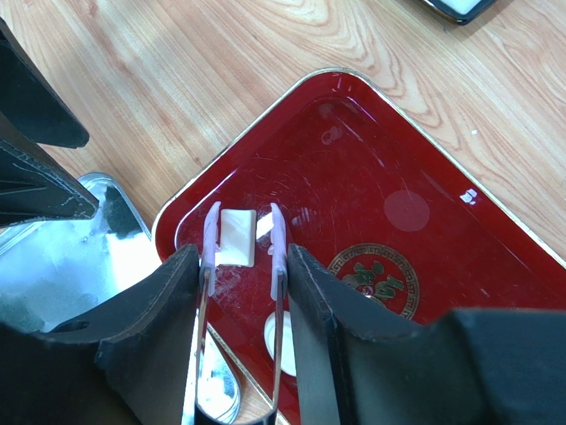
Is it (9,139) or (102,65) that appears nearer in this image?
(9,139)

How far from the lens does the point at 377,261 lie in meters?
0.235

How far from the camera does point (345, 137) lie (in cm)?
24.5

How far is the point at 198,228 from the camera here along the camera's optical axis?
24.4cm

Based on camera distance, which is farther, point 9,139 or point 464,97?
point 464,97

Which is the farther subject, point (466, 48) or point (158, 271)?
point (466, 48)

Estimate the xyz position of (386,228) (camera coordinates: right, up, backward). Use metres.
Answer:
(0.061, -0.010, -0.237)

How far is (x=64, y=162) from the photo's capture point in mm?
260

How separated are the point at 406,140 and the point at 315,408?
0.187m

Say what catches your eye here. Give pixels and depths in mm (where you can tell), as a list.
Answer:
- chocolate (237,237)
- round gold emblem (374,277): 234 mm
- red tray (409,168): 240 mm

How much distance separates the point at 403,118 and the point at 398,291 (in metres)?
0.101

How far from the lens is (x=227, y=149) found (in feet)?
0.755

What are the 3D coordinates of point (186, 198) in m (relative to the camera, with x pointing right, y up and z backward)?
(-0.061, 0.009, -0.233)

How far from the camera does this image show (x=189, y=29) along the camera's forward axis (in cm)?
26.5

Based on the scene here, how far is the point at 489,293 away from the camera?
0.228m

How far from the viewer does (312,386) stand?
8.5 centimetres

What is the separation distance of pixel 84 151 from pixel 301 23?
0.581 feet

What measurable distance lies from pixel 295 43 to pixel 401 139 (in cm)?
9.6
